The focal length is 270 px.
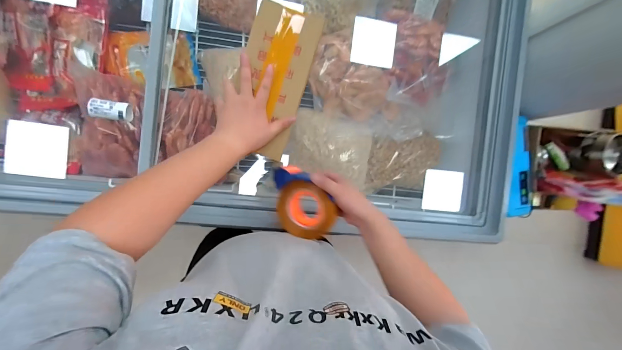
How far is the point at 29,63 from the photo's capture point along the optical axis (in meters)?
0.747

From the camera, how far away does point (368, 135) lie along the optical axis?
2.805ft

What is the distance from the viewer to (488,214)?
78.2cm

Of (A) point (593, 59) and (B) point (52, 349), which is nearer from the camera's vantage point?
(B) point (52, 349)

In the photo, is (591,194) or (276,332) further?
(591,194)

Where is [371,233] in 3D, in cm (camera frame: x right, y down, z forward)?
(11.0, 10.6, 48.1)

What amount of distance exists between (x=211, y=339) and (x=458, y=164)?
89.2 centimetres

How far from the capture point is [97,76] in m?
0.715

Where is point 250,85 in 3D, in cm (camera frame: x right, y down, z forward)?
(-11.2, -16.7, 49.5)

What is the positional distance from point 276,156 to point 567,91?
3.120 feet

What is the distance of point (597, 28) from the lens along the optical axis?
724mm

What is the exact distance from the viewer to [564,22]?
30.85 inches

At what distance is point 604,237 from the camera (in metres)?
1.651

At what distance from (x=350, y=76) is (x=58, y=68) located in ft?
2.745

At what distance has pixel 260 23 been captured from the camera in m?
0.509

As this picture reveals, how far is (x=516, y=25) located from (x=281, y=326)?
38.43 inches

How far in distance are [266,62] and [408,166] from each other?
592mm

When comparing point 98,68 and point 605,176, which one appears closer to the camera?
point 98,68

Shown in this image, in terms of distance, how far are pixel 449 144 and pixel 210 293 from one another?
909 mm

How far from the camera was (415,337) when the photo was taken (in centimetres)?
28.3

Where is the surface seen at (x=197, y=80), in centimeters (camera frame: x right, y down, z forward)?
(-36.8, -30.4, 85.8)

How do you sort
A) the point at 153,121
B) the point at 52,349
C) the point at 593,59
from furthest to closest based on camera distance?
1. the point at 593,59
2. the point at 153,121
3. the point at 52,349

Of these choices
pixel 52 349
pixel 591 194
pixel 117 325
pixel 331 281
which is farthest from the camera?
pixel 591 194
